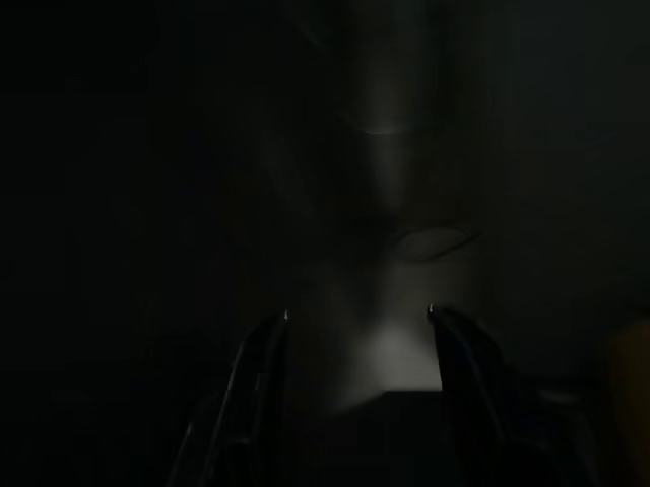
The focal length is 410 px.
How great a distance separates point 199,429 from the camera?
0.071 metres

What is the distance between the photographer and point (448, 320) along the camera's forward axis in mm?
99

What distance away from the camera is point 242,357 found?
3.29 inches

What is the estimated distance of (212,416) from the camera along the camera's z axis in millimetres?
73
